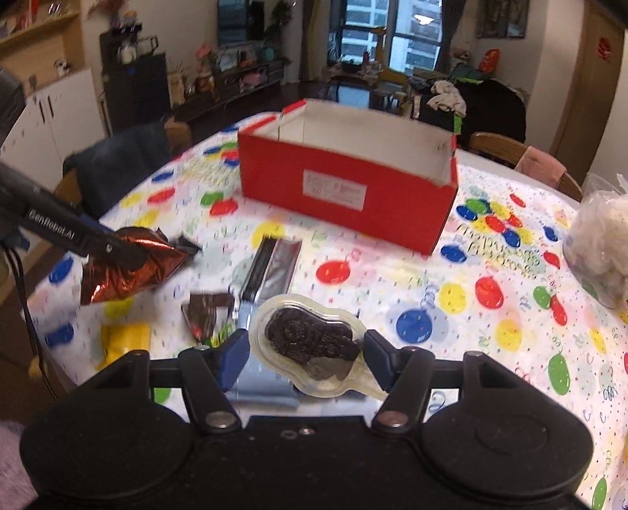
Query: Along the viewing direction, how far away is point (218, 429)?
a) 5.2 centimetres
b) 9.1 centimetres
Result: a
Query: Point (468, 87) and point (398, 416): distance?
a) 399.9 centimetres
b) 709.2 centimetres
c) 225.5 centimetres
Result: c
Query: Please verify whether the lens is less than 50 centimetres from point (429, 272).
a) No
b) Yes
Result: b
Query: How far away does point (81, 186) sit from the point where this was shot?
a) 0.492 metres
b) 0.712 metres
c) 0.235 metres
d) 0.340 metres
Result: a
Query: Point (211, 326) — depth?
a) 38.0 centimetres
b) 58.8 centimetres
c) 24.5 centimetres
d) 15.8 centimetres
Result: c
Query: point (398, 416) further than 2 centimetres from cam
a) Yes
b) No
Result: a
